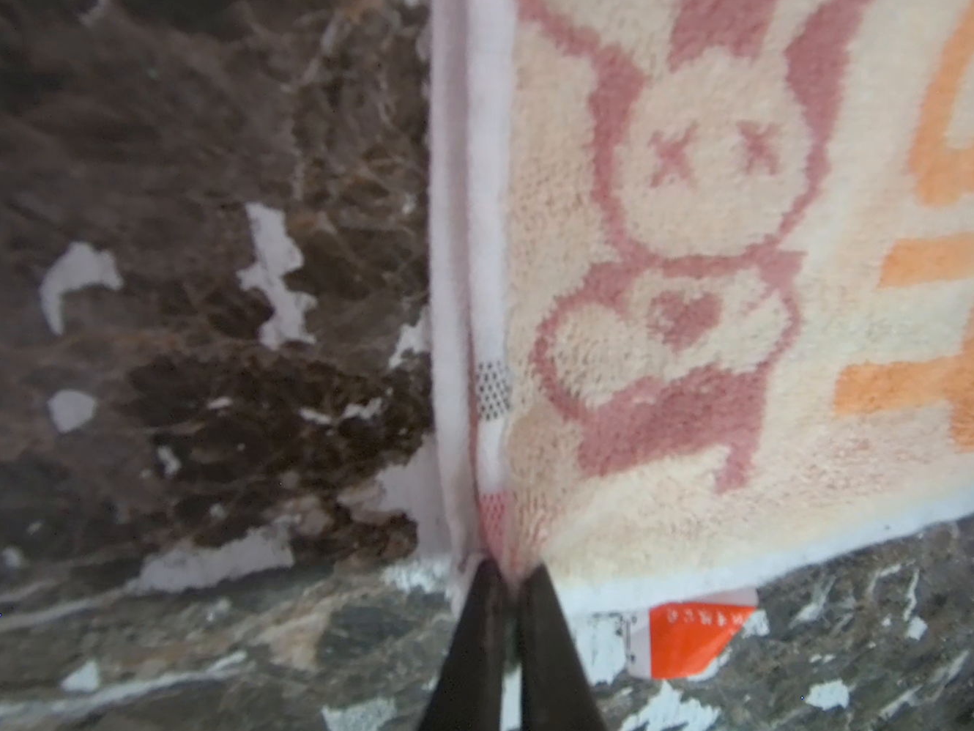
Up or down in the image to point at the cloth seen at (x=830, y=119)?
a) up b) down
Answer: a)
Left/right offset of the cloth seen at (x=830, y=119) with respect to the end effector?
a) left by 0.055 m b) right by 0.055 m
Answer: b)
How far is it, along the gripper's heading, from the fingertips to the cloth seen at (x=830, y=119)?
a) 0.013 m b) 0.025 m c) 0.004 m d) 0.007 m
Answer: b)
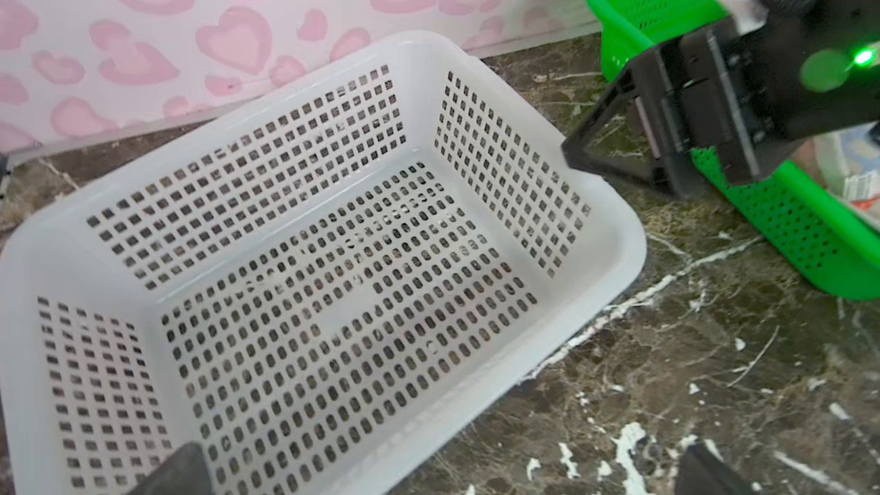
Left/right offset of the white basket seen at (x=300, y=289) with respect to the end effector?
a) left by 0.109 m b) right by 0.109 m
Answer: a)
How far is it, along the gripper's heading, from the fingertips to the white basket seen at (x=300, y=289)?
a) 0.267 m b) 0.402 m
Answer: a)
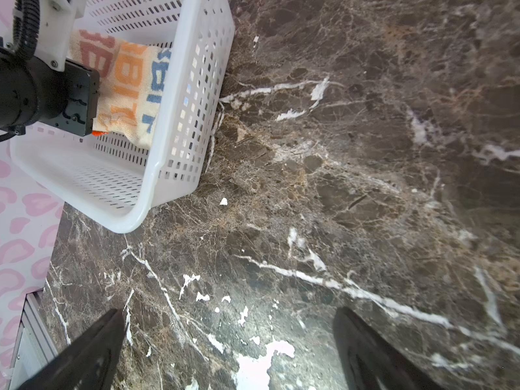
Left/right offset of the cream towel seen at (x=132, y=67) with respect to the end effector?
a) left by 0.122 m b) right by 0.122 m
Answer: a)
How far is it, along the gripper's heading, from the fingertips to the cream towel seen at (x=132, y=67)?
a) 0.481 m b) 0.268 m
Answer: b)
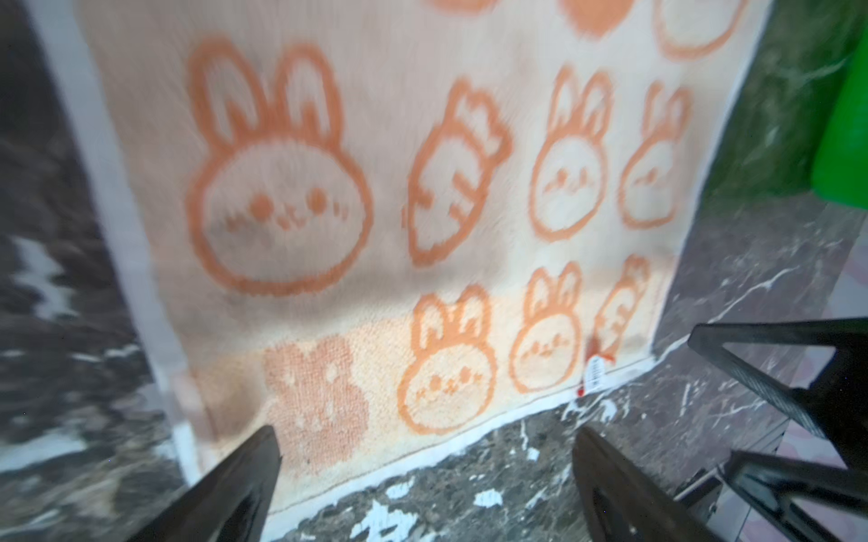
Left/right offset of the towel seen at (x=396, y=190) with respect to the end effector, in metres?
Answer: left by 0.008 m
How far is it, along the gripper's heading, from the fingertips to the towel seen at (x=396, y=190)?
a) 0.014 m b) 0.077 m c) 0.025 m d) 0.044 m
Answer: d)
